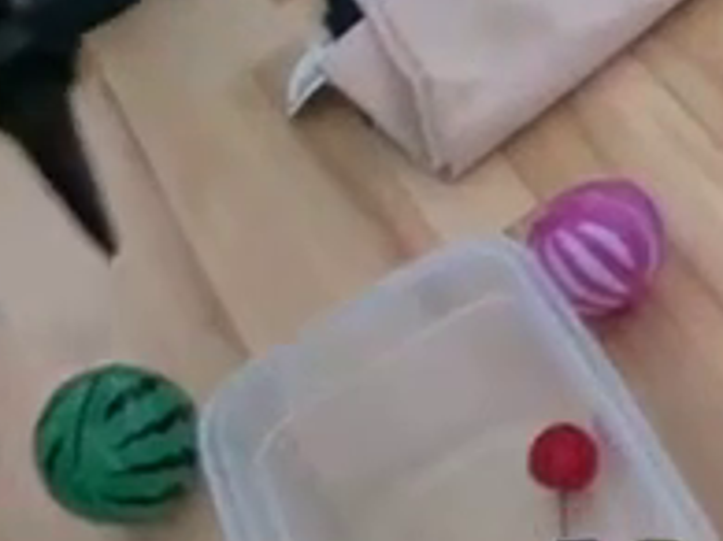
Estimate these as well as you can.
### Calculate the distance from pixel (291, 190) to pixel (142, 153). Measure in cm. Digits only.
9.4

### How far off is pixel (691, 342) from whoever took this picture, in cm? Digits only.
42.7

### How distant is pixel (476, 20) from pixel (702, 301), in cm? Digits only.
17.3

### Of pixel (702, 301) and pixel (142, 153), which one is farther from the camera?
pixel (142, 153)

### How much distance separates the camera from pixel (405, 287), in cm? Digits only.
38.6

